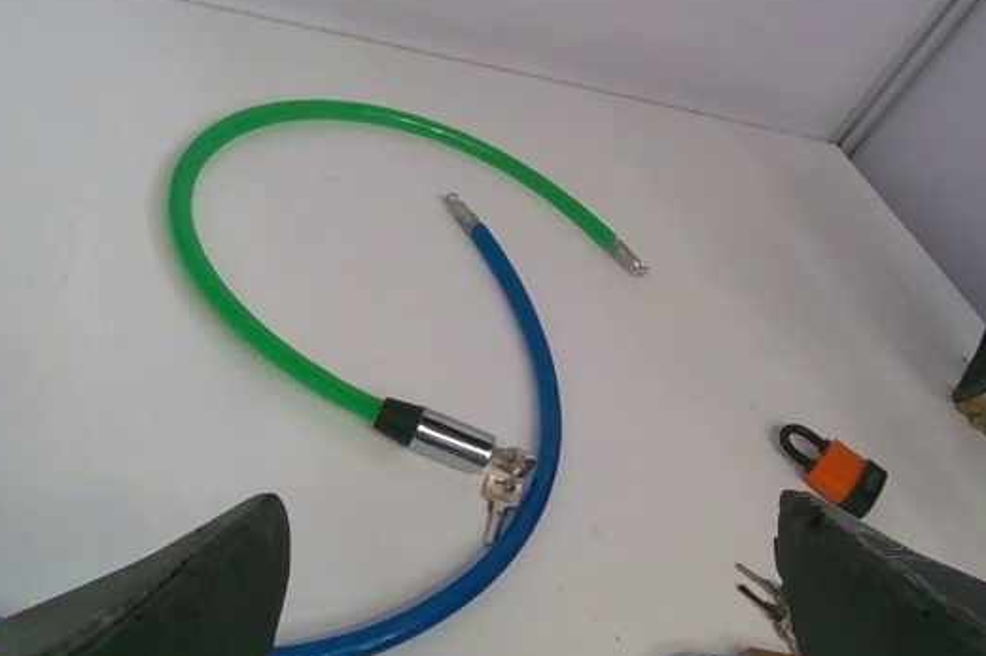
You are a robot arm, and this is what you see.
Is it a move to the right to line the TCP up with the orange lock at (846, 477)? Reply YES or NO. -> YES.
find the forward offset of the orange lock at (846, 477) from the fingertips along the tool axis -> Roughly 21.9 cm.
